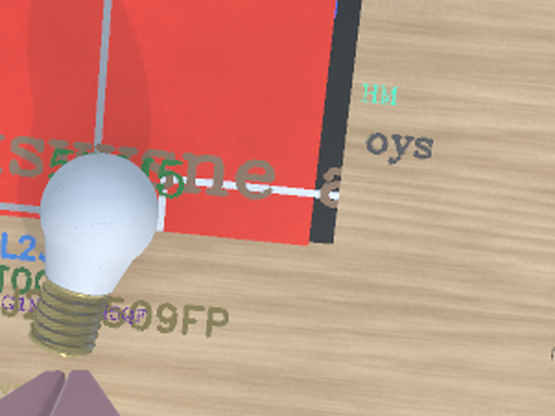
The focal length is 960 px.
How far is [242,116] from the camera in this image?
0.20 meters

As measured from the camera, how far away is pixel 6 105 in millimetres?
196

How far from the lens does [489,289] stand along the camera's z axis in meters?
0.20

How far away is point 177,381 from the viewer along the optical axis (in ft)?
0.69

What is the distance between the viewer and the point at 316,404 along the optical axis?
0.693ft

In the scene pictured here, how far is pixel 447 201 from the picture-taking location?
201 mm
